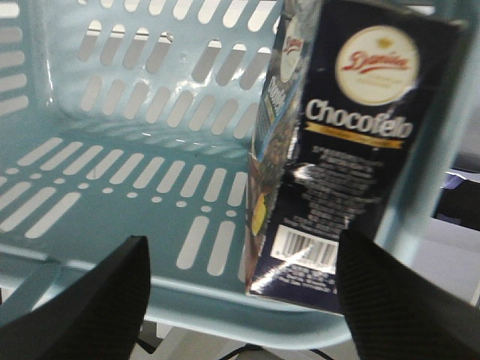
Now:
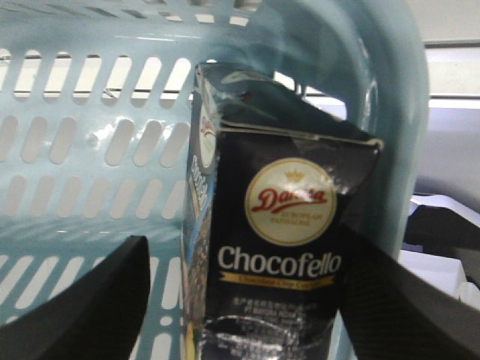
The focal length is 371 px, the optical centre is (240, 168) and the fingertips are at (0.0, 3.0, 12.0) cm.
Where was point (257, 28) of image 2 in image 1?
out of view
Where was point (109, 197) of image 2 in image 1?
[191, 110]
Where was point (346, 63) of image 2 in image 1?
out of view
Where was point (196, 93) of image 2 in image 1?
[283, 17]
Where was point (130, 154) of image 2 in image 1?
[214, 72]
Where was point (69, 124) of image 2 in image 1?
[166, 37]
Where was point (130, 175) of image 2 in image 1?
[212, 92]
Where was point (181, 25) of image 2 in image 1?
out of view
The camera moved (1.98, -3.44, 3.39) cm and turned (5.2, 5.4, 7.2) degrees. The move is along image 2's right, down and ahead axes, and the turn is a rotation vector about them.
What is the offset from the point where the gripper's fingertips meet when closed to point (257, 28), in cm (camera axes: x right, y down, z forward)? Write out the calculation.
In image 1: out of view, so can't triangulate
Depth ≈ 18.9 cm
Right of the camera = (x - centre x) × depth / focal length = (257 - 240) × 18.9 / 371 = 0.9 cm
Down from the camera = (y - centre y) × depth / focal length = (28 - 168) × 18.9 / 371 = -7.1 cm
From the fingertips = (right, down, depth) - fingertips = (0.9, -7.1, 18.9) - (0.0, 3.0, 12.0) = (0.9, -10.1, 6.9) cm
If I closed now, would that point be between the fingertips? no
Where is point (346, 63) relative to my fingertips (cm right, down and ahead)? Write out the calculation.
In image 1: out of view, so can't triangulate
Depth ≈ 12.5 cm
Right of the camera = (x - centre x) × depth / focal length = (346 - 240) × 12.5 / 371 = 3.6 cm
Down from the camera = (y - centre y) × depth / focal length = (63 - 168) × 12.5 / 371 = -3.5 cm
From the fingertips = (right, down, depth) - fingertips = (3.6, -3.5, 12.5) - (0.0, 3.0, 12.0) = (3.6, -6.5, 0.5) cm
If I closed now, would that point be between the fingertips? no
